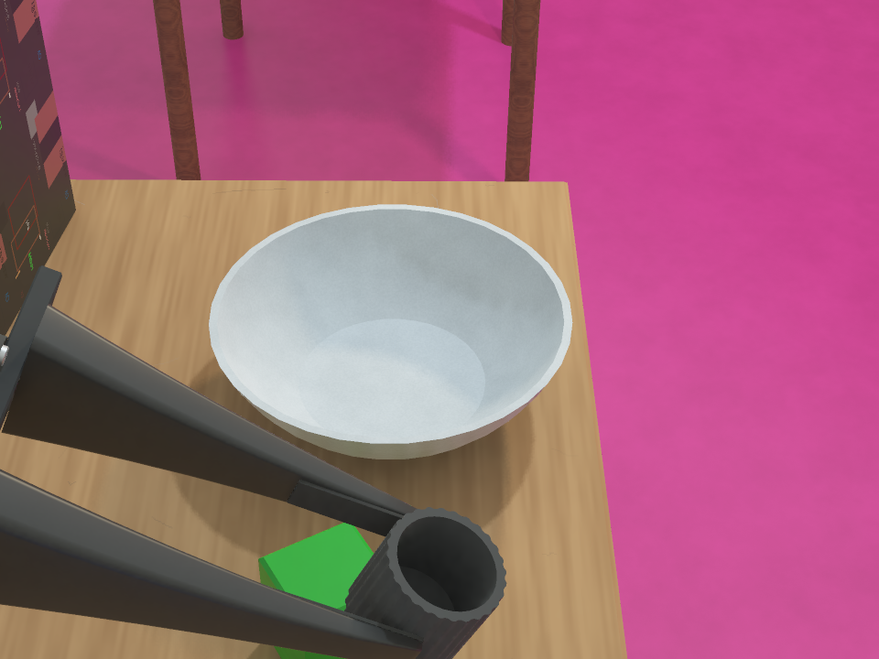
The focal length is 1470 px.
From the camera's viewpoint, the closer of point (712, 298) and the bowl at (390, 329) is the bowl at (390, 329).
Between the cap at (437, 574) and point (250, 322), the distance is two hundred six millimetres.
The depth at the cap at (437, 574) is three hundred seventy-one millimetres.
Seen from the camera, point (707, 14) lies at a depth of two thousand sixty-four millimetres.
The segment joining point (476, 97) and the bowl at (390, 329) has a length of one thousand three hundred fifty-three millimetres.
